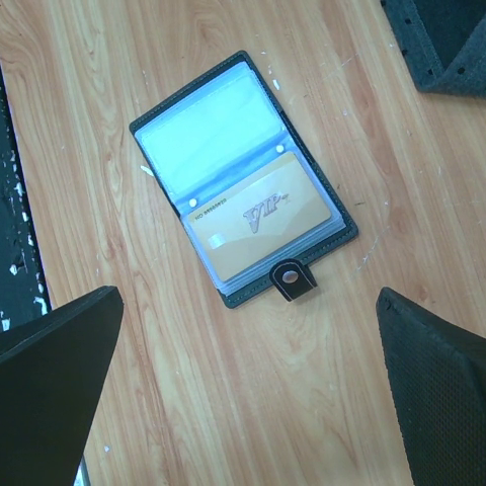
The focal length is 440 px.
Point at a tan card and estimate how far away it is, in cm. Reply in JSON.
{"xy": [272, 207], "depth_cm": 28.9}
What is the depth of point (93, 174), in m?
0.33
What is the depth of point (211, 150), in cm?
30.8
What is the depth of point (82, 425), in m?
0.12
